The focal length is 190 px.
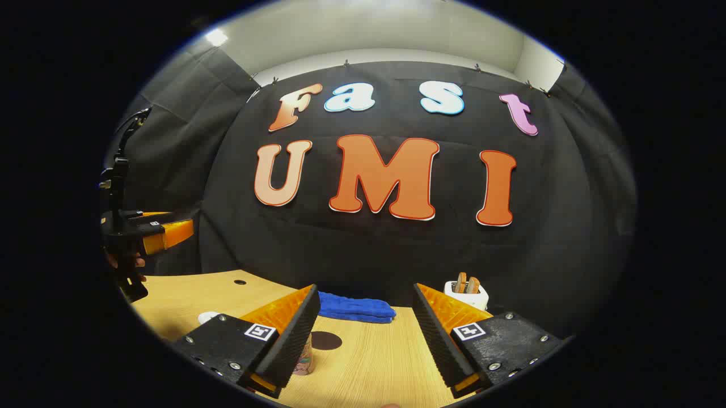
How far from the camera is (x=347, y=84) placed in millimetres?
701

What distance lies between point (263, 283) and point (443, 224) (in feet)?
2.295

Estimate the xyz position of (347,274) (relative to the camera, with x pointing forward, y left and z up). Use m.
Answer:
(0.549, 0.058, -0.239)

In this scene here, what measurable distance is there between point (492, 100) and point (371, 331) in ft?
3.555

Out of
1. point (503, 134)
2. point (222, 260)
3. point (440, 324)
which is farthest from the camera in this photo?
point (222, 260)

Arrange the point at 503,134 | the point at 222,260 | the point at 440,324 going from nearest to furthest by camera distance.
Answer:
the point at 440,324 < the point at 503,134 < the point at 222,260

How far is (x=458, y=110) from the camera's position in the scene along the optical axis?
0.547 m

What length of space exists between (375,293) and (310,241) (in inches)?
11.35

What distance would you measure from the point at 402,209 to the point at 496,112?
2.066 feet

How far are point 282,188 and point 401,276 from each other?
1.764 ft

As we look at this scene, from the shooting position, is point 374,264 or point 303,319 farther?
point 374,264

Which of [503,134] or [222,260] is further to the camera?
[222,260]

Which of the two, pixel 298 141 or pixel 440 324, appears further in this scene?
pixel 298 141

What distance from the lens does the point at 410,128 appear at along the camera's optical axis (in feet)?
1.862

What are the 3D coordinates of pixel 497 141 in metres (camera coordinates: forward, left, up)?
(0.484, -0.473, 0.272)

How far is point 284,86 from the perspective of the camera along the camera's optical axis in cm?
81.7

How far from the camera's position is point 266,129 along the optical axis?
2.387 feet

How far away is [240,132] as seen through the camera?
2.529 ft

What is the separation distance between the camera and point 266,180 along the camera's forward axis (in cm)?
65.0

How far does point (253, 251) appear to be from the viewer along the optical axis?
2.040 ft

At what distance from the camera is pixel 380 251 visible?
1.749 feet

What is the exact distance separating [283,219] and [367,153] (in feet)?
1.277

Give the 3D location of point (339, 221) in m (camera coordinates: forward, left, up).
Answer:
(0.563, 0.081, -0.044)
